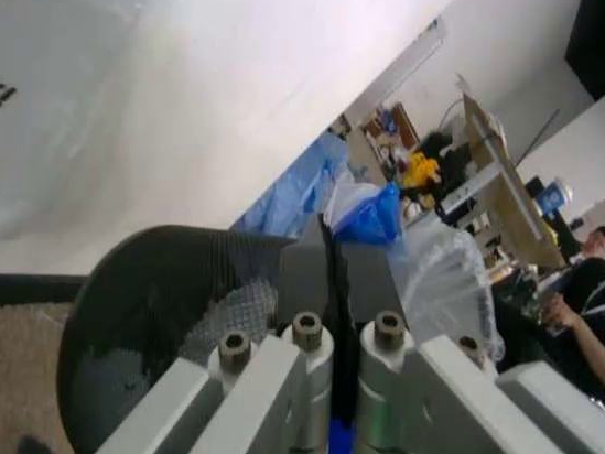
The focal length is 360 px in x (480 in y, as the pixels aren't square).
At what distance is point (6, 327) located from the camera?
1.445 feet

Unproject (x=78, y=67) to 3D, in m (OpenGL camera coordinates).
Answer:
(-0.166, 0.089, -0.260)

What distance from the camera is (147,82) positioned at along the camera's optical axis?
1.082 feet

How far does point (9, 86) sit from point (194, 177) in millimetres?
246

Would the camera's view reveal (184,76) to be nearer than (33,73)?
No

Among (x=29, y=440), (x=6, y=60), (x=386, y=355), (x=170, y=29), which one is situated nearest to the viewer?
(x=386, y=355)

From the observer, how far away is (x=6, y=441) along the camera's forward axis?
1.304ft

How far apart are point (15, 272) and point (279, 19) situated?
39.2 centimetres

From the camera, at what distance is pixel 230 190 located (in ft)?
1.795

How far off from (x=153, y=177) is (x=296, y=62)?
0.203 meters

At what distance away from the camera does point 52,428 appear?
440 mm

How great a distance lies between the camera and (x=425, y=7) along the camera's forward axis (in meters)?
0.468

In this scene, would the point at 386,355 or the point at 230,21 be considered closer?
the point at 386,355

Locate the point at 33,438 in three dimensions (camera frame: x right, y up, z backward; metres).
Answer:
(-0.328, -0.193, -0.419)

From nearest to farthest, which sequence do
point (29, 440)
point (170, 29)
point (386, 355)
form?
point (386, 355) < point (170, 29) < point (29, 440)

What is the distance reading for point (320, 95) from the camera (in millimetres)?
490

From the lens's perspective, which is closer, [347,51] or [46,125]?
[46,125]

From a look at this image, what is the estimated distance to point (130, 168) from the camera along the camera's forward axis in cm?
39.9

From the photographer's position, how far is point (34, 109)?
25.9 centimetres

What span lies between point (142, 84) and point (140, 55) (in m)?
0.026

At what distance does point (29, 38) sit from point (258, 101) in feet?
0.792

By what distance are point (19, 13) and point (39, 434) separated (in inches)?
15.33

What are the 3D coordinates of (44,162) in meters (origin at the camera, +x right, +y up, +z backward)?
(-0.212, 0.040, -0.286)
